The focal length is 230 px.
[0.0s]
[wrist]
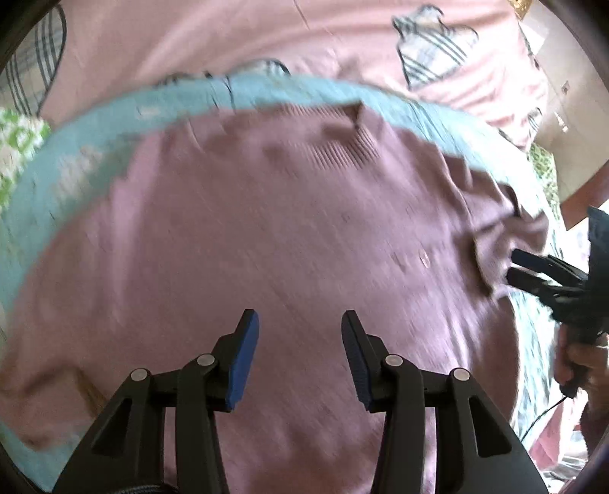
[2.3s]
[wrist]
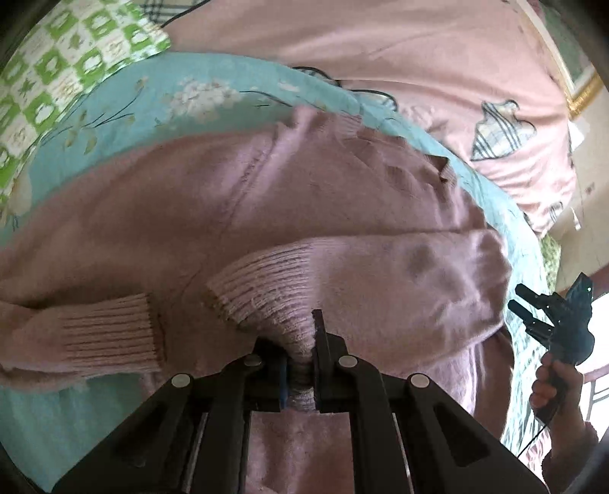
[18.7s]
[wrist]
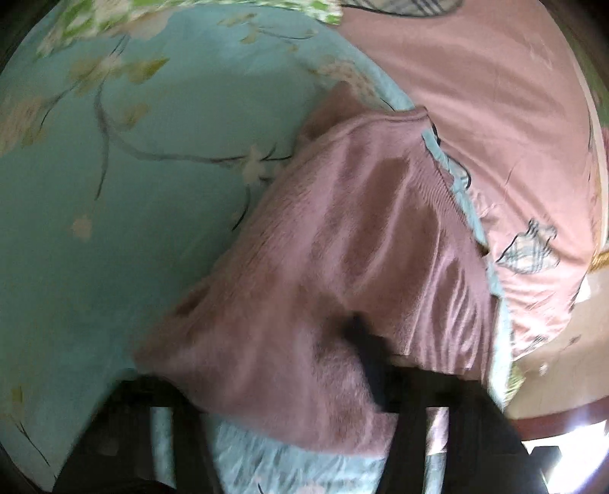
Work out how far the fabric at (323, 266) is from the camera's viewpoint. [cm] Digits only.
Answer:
12.5
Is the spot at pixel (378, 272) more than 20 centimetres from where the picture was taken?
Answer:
No.
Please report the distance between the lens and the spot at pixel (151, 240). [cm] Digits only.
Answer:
12.0
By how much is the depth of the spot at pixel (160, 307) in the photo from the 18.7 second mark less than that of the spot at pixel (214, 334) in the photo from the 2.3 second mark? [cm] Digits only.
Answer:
3.5
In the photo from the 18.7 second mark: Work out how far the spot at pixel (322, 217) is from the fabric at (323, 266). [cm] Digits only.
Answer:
2.6
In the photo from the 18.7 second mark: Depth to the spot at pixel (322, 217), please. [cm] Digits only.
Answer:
12.7
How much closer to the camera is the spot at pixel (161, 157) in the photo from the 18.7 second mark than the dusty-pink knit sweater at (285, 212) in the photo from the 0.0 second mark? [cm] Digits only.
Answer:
6.9
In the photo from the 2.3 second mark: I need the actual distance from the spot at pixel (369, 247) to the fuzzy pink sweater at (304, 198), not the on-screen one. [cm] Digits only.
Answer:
8.0
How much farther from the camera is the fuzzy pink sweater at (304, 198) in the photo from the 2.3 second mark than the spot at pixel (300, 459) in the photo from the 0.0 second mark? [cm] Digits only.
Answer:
8.0
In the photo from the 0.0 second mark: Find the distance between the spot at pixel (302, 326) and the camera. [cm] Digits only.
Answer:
17.6
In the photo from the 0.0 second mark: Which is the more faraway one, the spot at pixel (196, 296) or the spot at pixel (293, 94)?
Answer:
spot at pixel (293, 94)
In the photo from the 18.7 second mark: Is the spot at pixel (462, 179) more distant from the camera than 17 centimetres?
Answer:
Yes.
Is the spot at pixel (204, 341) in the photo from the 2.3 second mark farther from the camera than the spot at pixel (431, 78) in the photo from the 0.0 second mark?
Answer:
No.
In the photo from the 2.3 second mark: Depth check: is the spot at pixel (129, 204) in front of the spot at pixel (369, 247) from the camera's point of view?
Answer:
Yes.
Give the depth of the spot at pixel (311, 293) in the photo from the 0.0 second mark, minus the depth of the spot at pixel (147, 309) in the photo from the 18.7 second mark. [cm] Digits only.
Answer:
7.5
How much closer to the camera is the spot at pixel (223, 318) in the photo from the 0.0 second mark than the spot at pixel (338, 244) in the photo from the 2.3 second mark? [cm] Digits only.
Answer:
5.3
